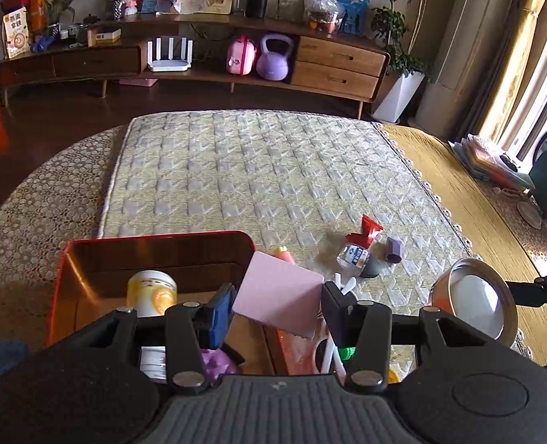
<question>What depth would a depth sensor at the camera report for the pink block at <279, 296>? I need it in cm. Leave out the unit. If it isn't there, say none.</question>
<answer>14.2</answer>
